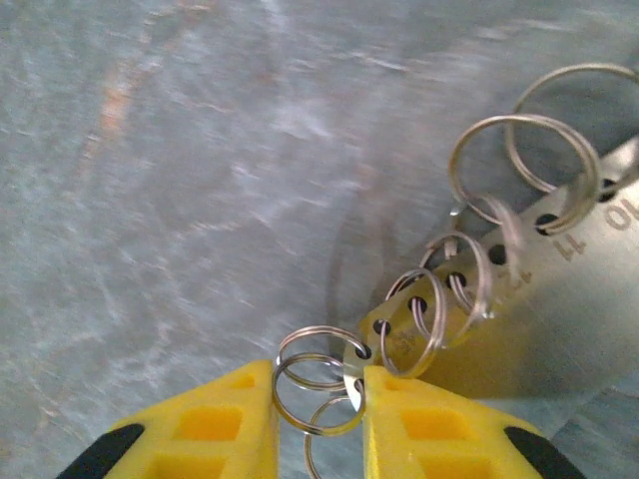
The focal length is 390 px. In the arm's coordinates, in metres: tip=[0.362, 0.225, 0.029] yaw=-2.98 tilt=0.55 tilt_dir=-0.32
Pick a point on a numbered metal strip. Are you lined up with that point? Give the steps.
Numbered metal strip: at (589, 235)
Where the gripper would land: (338, 369)
Error right in the image ≈ 0.049 m
Error up in the image ≈ 0.041 m
Image right, in the arm's axes = (cos(yaw), sin(yaw)) = (cos(-2.98), sin(-2.98)) = (-0.987, -0.161)
Image up, in the arm's axes = (-sin(yaw), cos(yaw)) = (0.161, -0.987)
Move = error right × image right + error up × image up = 0.049 × (-0.987, -0.161) + 0.041 × (0.161, -0.987) = (-0.042, -0.048) m
New position = tip + move = (0.362, 0.225) + (-0.042, -0.048) = (0.320, 0.177) m
Length of the move = √((-0.042)² + (-0.048)²) = 0.064 m
Lined up (within 0.02 m)? 0.064 ≥ 0.02, so no
